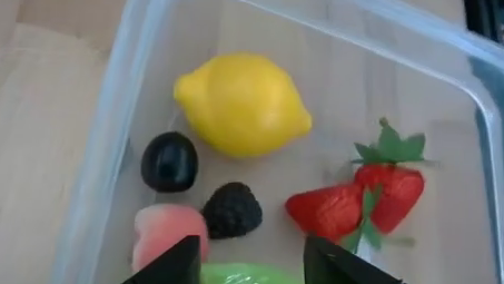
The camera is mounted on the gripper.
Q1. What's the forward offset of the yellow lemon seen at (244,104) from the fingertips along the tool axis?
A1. It's 4.8 centimetres.

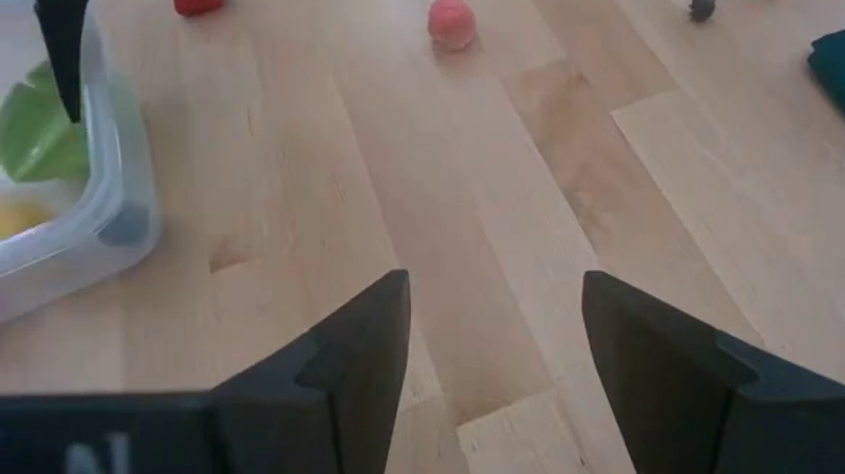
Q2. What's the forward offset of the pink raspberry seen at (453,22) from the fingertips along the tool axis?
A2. It's 21.2 centimetres.

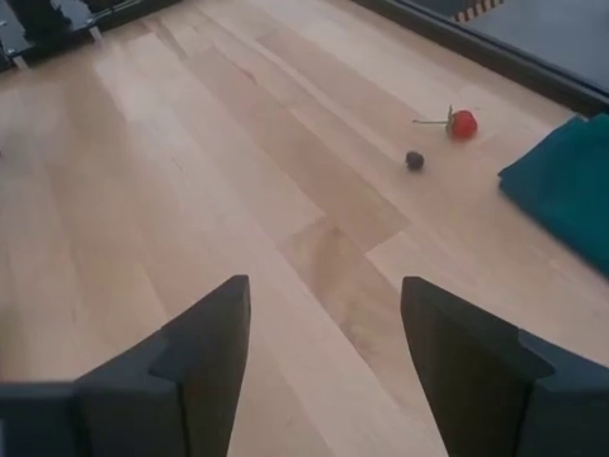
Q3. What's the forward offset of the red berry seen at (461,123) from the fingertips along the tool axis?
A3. It's 26.9 centimetres.

